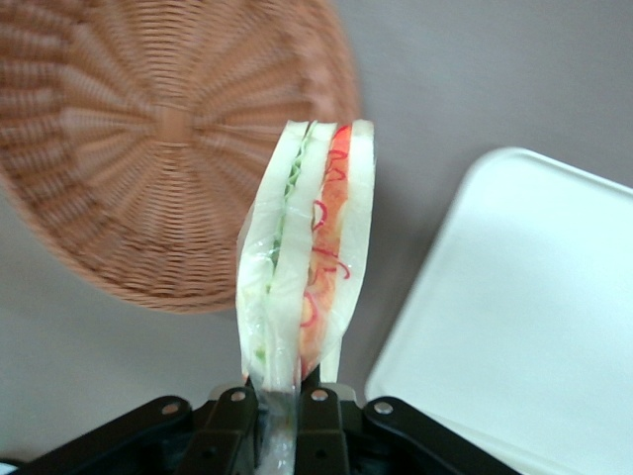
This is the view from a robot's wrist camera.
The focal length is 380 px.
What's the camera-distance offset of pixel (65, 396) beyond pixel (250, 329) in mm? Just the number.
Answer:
301
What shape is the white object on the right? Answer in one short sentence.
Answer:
It looks rectangular with rounded corners.
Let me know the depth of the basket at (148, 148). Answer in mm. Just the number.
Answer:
320
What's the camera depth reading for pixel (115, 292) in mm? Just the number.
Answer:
318
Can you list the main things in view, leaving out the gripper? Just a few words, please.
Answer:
Wicker basket, wrapped sandwich, white tray
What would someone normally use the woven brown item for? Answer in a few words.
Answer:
Holding or serving food
